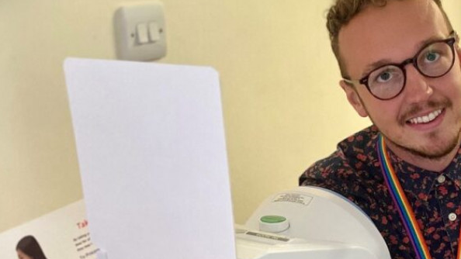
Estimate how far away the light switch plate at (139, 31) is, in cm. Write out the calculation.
Edge pixels: (141, 2), (141, 62)
Actual size ≈ 10.0 cm
Size in pixels = 62 - 2 = 60 px
Focal length ≈ 780 px
Distance from the camera = focal length × actual size / size in pixels = 780 × 10.0 / 60 = 130.0 cm
